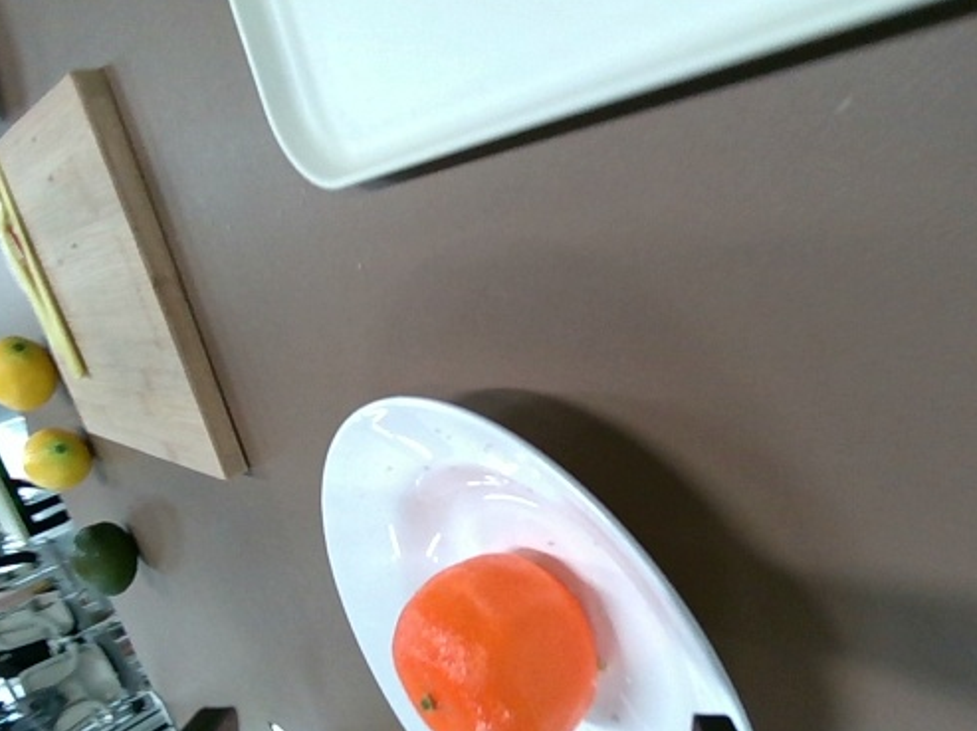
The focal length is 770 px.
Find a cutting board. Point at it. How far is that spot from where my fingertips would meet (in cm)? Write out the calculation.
Where the fingertips would meet: pixel (471, 729), depth ≈ 16.4 cm
Cutting board: pixel (149, 397), depth ≈ 52.1 cm
Forward = object depth − fingertip depth = 52.1 − 16.4 = 35.7 cm
Right of the fingertips ≈ -24.3 cm
Down from the fingertips ≈ -9.6 cm
Total distance = √(forward² + right² + down²) = √(35.7² + (-24.3)² + (-9.6)²) = 44.2 cm
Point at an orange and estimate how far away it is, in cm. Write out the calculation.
Position in the image: (492, 640)
Opposite edges: (412, 702), (586, 615)
Size in the image = √((586 − 412)² + (702 − 615)²) = 195 px
Actual size ≈ 6.6 cm
Depth = focal length × actual size ÷ size in the image = 770 × 6.6 ÷ 195 = 26.1 cm
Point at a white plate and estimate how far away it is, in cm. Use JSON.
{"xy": [431, 486], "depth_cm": 29.4}
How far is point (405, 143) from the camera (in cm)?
24.6
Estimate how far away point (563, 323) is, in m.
0.235
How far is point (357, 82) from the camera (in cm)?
25.5
